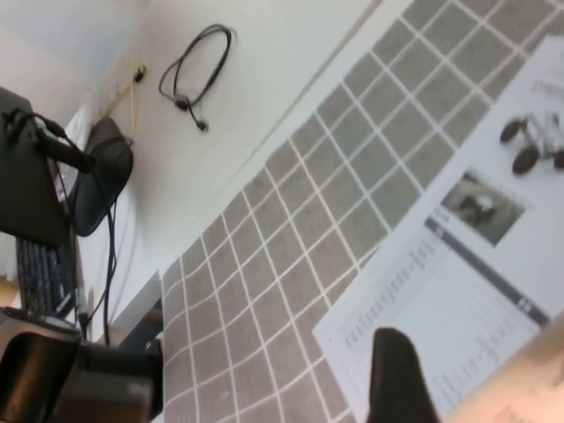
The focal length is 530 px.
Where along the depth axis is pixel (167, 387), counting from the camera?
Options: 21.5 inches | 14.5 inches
21.5 inches
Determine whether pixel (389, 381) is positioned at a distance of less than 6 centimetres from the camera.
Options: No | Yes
No
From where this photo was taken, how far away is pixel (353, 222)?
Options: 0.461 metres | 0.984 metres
0.461 metres
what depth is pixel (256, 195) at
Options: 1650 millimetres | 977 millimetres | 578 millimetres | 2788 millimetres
578 millimetres
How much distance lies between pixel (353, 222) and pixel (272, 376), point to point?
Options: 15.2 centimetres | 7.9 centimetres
15.2 centimetres
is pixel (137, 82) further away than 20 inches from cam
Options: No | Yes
Yes
